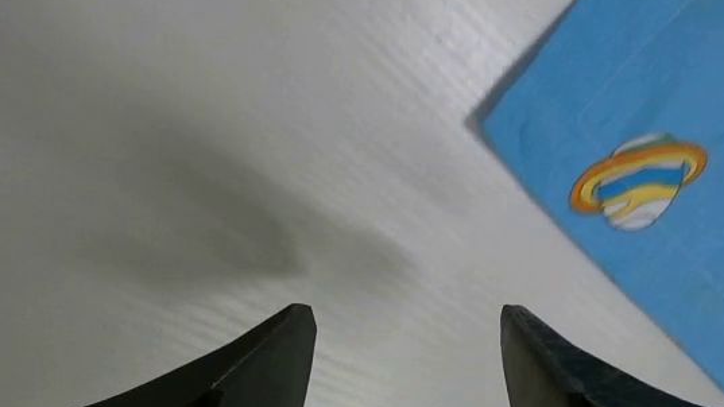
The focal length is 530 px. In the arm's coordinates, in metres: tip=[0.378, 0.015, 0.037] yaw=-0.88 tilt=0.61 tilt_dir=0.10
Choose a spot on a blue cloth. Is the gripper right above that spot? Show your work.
Blue cloth: at (677, 124)
Going straight down, the gripper lands at: (380, 281)
Offset right in the picture ≈ 0.110 m
Offset up in the picture ≈ 0.043 m
Picture right, in the arm's axes = (cos(yaw), sin(yaw)) = (cos(-0.88), sin(-0.88)) = (0.637, -0.771)
Picture up, in the arm's axes = (-sin(yaw), cos(yaw)) = (0.771, 0.637)
Move = offset right × picture right + offset up × picture up = 0.110 × (0.637, -0.771) + 0.043 × (0.771, 0.637) = (0.103, -0.057) m
Target = tip + move = (0.378, 0.015) + (0.103, -0.057) = (0.481, -0.042) m
Distance to move = √(0.103² + (-0.057)²) = 0.118 m
Lined up (within 0.02 m)? 0.118 ≥ 0.02, so no
